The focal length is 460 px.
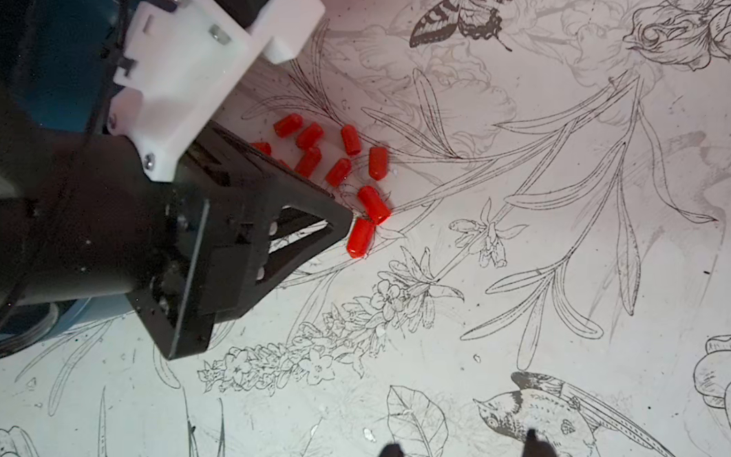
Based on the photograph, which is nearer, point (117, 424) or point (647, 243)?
point (647, 243)

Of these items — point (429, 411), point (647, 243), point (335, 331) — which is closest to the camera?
point (647, 243)

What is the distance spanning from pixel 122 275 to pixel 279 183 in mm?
64

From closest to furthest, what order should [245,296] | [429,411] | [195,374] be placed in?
[245,296] < [429,411] < [195,374]

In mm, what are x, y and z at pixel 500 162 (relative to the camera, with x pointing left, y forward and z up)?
(-85, 276, 39)

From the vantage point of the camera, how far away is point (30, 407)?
0.358m

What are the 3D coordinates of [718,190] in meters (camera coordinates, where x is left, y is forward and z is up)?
(-0.205, 0.234, 0.021)

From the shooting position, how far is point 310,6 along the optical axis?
0.621 feet

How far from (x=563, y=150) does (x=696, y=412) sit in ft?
0.515

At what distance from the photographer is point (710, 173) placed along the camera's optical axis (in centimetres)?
23.6

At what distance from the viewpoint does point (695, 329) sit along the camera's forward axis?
0.232 m

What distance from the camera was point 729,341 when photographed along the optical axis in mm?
225

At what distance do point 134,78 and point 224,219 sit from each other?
2.27 inches

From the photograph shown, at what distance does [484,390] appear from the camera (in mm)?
266

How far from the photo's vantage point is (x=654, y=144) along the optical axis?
0.811ft

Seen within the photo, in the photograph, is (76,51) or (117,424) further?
(76,51)

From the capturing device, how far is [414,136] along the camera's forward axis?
0.295 m

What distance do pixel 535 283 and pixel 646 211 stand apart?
77mm

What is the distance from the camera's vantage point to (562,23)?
0.272 metres

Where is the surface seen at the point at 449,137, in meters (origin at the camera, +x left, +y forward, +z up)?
(-0.054, 0.288, 0.054)

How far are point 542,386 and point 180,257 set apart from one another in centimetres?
19.5

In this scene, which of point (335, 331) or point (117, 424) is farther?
point (117, 424)
